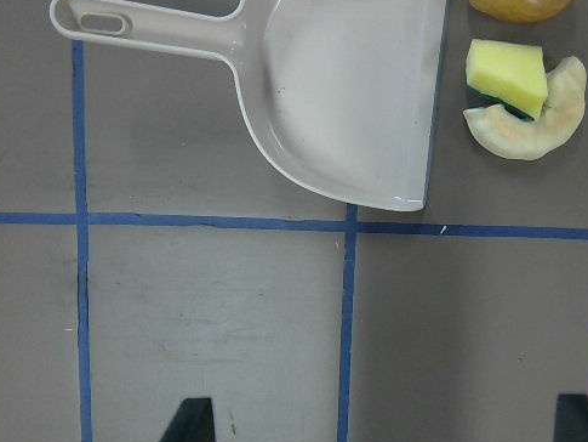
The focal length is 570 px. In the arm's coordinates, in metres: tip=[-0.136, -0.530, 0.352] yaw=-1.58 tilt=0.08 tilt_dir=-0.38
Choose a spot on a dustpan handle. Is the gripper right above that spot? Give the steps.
Dustpan handle: pixel (84, 17)
Where the gripper would land: (353, 254)
Offset right in the picture ≈ -0.194 m
Offset up in the picture ≈ 0.185 m
Picture right, in the arm's axes = (cos(yaw), sin(yaw)) = (cos(-1.58), sin(-1.58)) = (-0.009, -1.000)
Picture up, in the arm's axes = (-sin(yaw), cos(yaw)) = (1.000, -0.009)
Move = offset right · picture right + offset up · picture up = -0.194 · (-0.009, -1.000) + 0.185 · (1.000, -0.009) = (0.187, 0.192) m
New position = tip + move = (-0.136, -0.530) + (0.187, 0.192) = (0.051, -0.338) m
Distance to move = √(0.187² + 0.192²) = 0.268 m
Lined up (within 0.02 m)? 0.268 ≥ 0.02, so no
